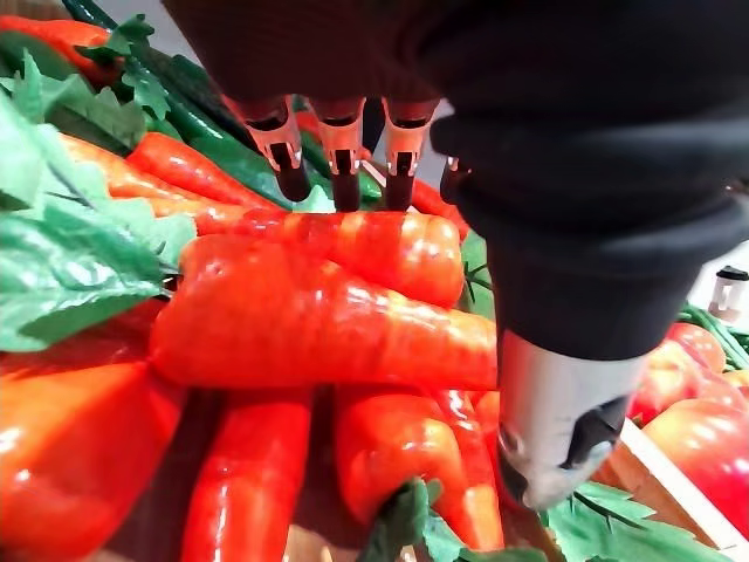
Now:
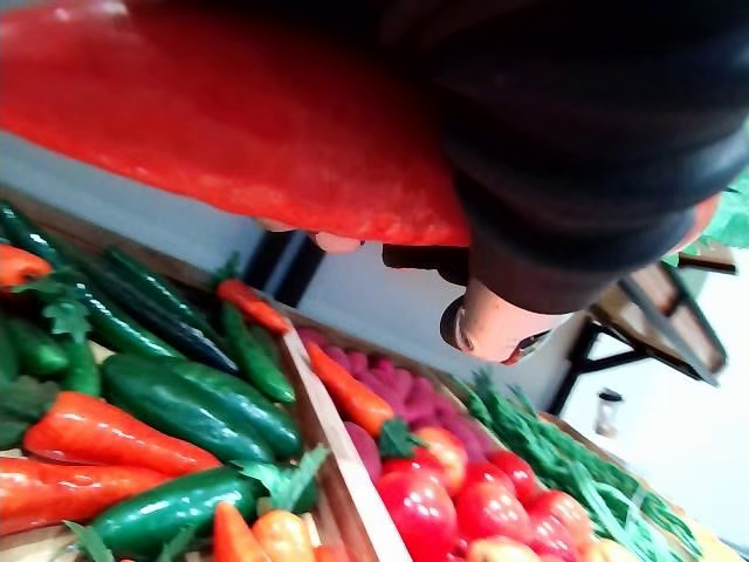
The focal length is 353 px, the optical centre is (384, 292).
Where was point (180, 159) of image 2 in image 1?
moved
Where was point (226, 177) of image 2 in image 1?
moved
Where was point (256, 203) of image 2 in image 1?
moved
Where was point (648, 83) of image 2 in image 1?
on the gripper
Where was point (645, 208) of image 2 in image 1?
on the gripper
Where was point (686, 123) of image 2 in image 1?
on the gripper
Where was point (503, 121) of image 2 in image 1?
on the gripper
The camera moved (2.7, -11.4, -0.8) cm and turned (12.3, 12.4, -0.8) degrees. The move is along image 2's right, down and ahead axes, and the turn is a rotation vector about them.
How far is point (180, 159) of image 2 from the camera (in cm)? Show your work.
Match in image 1: it moved, so can't triangulate
Depth ≈ 7.8 cm
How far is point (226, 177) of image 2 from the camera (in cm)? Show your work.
Match in image 1: it moved, so can't triangulate
Depth ≈ 8.0 cm
